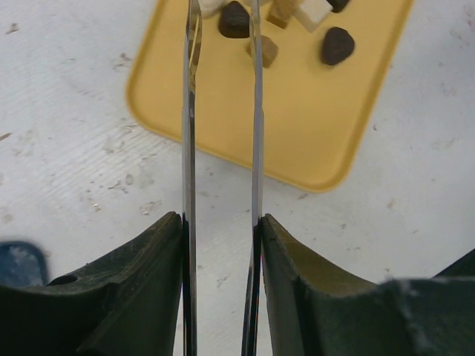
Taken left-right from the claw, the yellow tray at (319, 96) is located 3 inches to the right.
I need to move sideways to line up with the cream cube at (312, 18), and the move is 3 inches to the right.
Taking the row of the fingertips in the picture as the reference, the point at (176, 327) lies below it.
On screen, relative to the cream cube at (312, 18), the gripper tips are lower.
